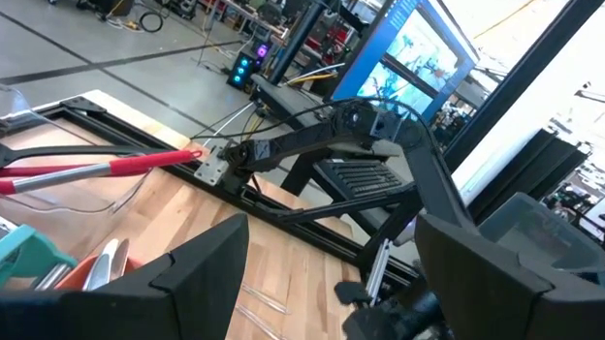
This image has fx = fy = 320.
Between the spot at (x=78, y=46) and the spot at (x=324, y=252), the one closer to the camera is the spot at (x=324, y=252).
The spot at (x=60, y=124) sits 0.612 meters from the camera.
Of the pair the spot at (x=589, y=221) and the spot at (x=92, y=110), the one farther out is the spot at (x=589, y=221).
Of the two, the spot at (x=44, y=178) and the spot at (x=16, y=86), the farther is the spot at (x=16, y=86).
